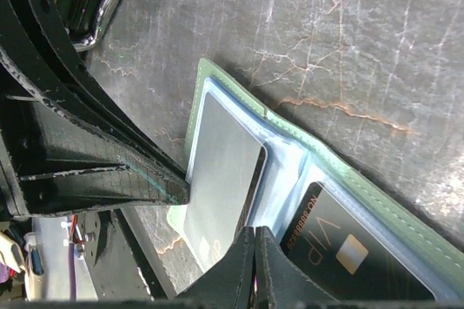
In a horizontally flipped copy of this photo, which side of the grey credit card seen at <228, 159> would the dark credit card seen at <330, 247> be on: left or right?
left

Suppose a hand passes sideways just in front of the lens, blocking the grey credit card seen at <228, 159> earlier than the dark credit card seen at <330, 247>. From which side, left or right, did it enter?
left

